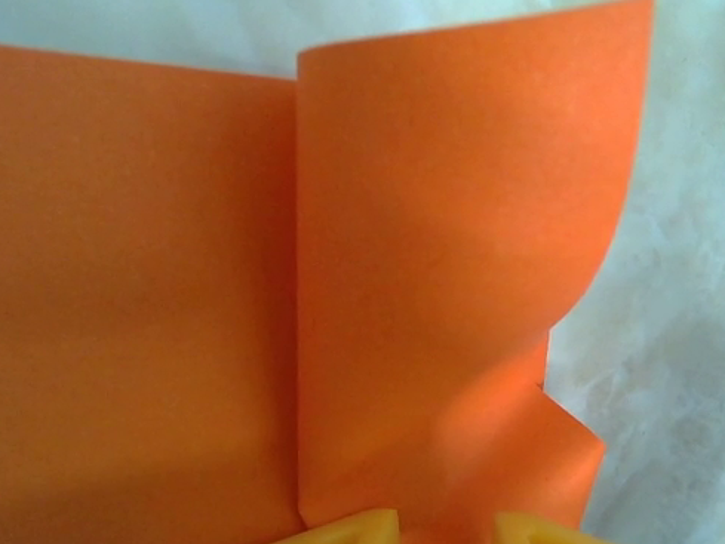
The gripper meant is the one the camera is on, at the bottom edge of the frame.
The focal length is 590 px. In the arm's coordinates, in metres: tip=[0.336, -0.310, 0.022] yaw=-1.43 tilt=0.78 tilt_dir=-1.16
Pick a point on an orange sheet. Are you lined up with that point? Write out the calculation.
Orange sheet: at (74, 452)
Spot straight below the gripper: (429, 528)
Offset right in the image ≈ -0.047 m
Offset up in the image ≈ 0.028 m
Image right, in the arm's axes = (cos(yaw), sin(yaw)) = (cos(-1.43), sin(-1.43)) = (0.140, -0.990)
Image up, in the arm's axes = (-sin(yaw), cos(yaw)) = (0.990, 0.140)
Move = offset right × image right + offset up × image up = -0.047 × (0.140, -0.990) + 0.028 × (0.990, 0.140) = (0.021, 0.050) m
Goal = tip + move = (0.336, -0.310) + (0.021, 0.050) = (0.357, -0.260) m
Distance to move = √(0.021² + 0.050²) = 0.054 m
Lined up (within 0.02 m)? 0.054 ≥ 0.02, so no
